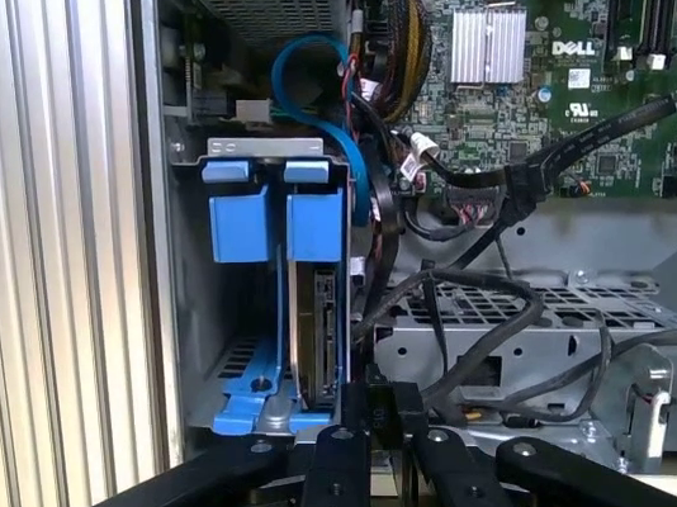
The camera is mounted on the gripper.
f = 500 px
Operator: Who's farther from the camera here, pixel <353, 146> or pixel <81, 360>? Answer in JSON.
Robot: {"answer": "pixel <81, 360>"}
Operator: So how far is pixel <510, 19> from pixel <372, 302> in cm? Answer in JSON.
Robot: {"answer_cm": 18.9}
Operator: Depth reading at pixel <372, 302> in cm? Answer in JSON.
Robot: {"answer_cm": 25.8}
Operator: So how far away from us is pixel <510, 19> in this picture in cm? Answer in JSON.
Robot: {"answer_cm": 29.5}
Operator: Calculate the distance from pixel <576, 326> to pixel <493, 373>. Give it in cm. Answer in JSON.
Robot: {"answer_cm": 4.9}
Operator: Would you say pixel <135, 442> lies more than 30 centimetres from where the camera is? Answer in JSON.
Robot: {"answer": true}
Operator: Compute the depth of pixel <493, 373> in camera coordinates. Give it in cm. Answer in JSON.
Robot: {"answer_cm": 26.9}
Operator: Estimate depth: pixel <576, 326>. Give it in cm. Answer in JSON.
Robot: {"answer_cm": 26.1}
